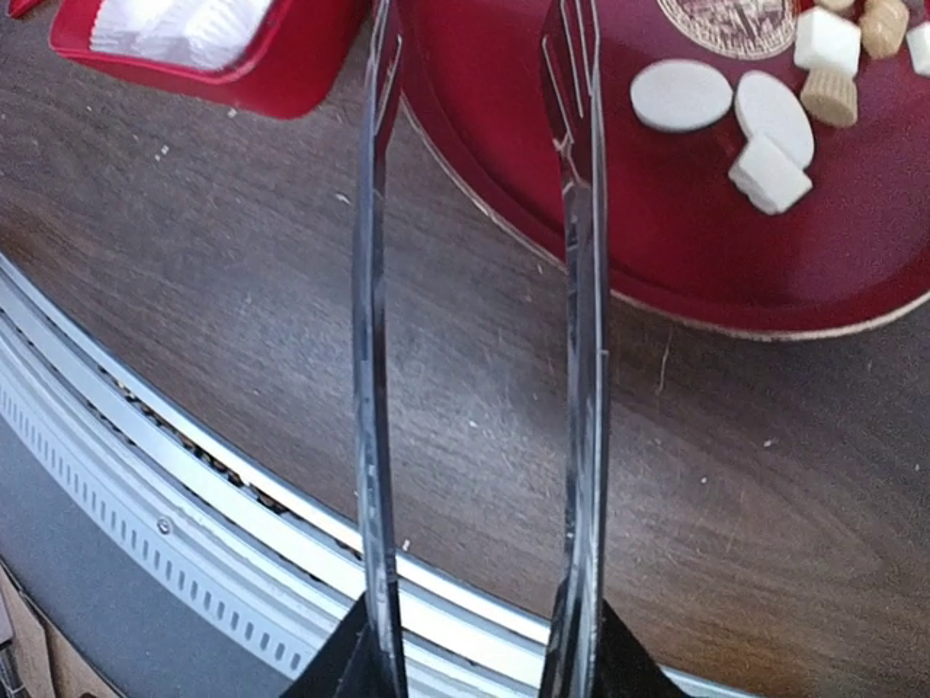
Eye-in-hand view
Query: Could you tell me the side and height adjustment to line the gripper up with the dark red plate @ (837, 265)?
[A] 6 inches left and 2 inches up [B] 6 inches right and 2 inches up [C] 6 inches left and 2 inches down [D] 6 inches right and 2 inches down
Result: B
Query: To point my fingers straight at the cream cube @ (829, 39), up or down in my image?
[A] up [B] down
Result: A
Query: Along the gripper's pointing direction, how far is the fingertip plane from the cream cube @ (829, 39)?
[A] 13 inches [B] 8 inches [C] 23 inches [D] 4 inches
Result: D
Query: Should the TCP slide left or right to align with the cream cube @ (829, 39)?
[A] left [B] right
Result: B
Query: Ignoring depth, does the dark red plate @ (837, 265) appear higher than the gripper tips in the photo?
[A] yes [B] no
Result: A
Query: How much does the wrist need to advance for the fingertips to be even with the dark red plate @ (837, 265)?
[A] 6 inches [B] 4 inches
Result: B
